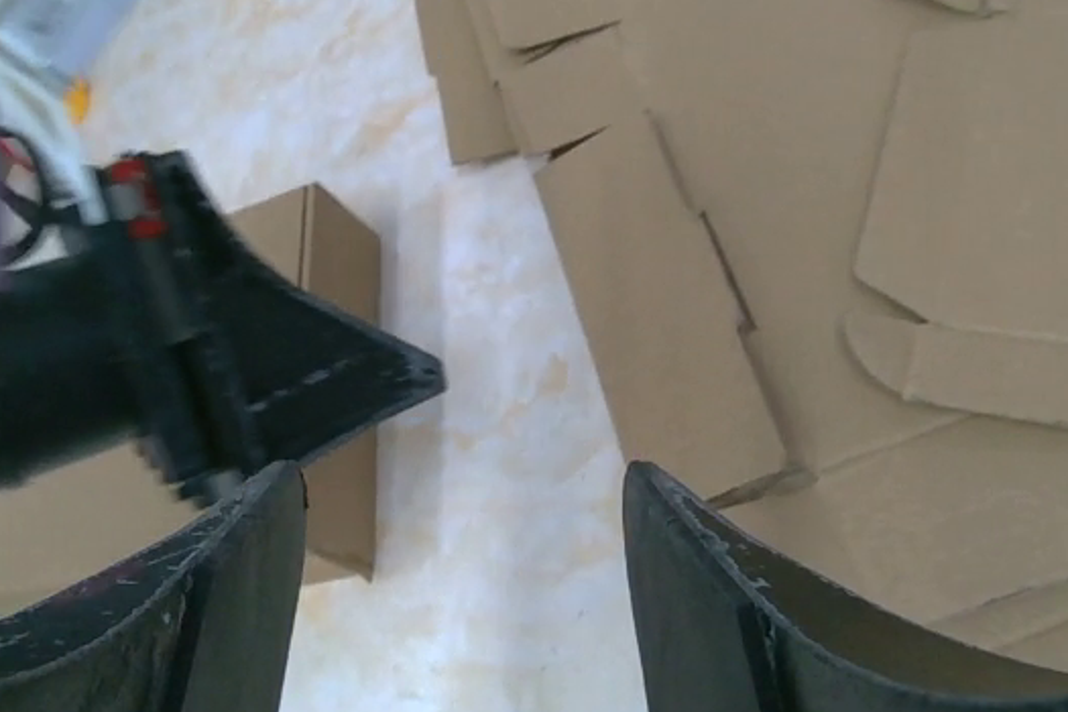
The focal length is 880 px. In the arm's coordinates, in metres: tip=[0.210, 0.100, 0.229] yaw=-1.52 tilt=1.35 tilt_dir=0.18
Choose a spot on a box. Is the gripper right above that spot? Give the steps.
Box: at (45, 534)
Spot straight below the gripper: (738, 632)
Gap right in the image ≈ -0.323 m
Gap up in the image ≈ 0.063 m
Image right, in the arm's axes = (cos(yaw), sin(yaw)) = (cos(-1.52), sin(-1.52)) = (0.051, -0.999)
Image up, in the arm's axes = (-sin(yaw), cos(yaw)) = (0.999, 0.051)
Move = gap right * image right + gap up * image up = -0.323 * (0.051, -0.999) + 0.063 * (0.999, 0.051) = (0.046, 0.326) m
New position = tip + move = (0.210, 0.100) + (0.046, 0.326) = (0.256, 0.426) m
Length of the move = sqrt(0.046^2 + 0.326^2) = 0.329 m
Lined up (within 0.02 m)? 0.329 >= 0.02, so no
